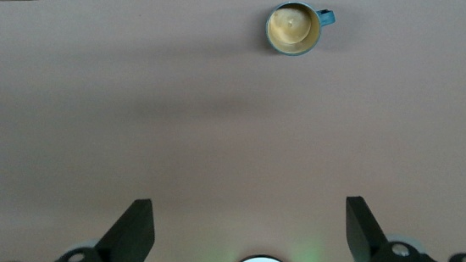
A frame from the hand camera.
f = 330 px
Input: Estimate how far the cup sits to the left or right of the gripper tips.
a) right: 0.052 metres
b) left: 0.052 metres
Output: a
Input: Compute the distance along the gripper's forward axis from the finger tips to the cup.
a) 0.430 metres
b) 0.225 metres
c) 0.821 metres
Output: a
